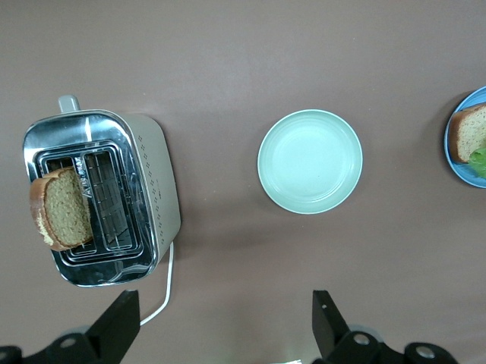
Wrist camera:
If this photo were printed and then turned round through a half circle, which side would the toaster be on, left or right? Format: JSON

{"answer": "right"}

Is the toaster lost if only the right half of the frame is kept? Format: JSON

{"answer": "yes"}

